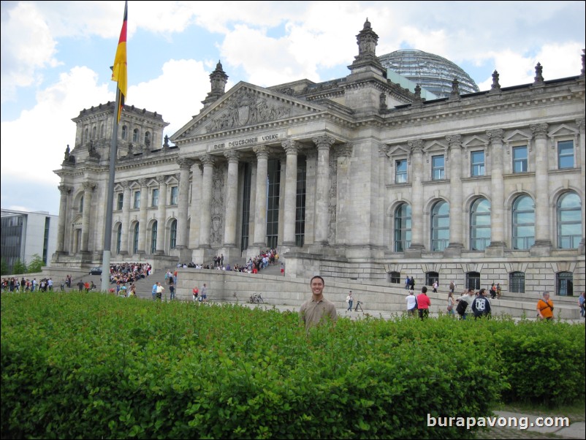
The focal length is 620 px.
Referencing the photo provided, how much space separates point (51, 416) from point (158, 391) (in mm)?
2173

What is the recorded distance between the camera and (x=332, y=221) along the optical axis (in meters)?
56.9

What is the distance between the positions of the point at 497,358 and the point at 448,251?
3974cm

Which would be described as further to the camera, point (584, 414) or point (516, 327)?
point (516, 327)

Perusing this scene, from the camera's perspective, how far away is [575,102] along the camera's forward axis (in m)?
46.0

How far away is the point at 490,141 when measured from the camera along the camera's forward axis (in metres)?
50.0

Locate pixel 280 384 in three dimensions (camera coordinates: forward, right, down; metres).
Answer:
(8.06, -0.16, 2.13)

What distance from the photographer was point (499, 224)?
48656 mm

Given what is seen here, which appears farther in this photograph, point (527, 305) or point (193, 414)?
point (527, 305)

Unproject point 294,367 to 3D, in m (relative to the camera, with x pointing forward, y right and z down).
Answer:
(9.38, 0.03, 2.21)

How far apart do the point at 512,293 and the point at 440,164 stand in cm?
1371

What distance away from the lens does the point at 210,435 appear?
755 cm

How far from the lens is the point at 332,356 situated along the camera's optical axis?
9.64 m

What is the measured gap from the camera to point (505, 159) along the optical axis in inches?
1945

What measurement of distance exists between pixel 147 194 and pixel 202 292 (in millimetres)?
36012

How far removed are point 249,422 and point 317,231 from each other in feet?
156

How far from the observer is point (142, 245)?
256 feet

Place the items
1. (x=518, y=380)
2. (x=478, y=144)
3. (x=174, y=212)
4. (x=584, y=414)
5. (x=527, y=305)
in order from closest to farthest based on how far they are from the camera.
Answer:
1. (x=584, y=414)
2. (x=518, y=380)
3. (x=527, y=305)
4. (x=478, y=144)
5. (x=174, y=212)

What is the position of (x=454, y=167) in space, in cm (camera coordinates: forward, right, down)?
(5172, 1339, -438)

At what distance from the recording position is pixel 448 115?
52125 mm

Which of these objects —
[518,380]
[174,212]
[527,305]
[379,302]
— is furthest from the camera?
[174,212]

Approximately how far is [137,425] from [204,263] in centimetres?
5438

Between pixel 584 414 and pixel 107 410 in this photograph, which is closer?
pixel 584 414
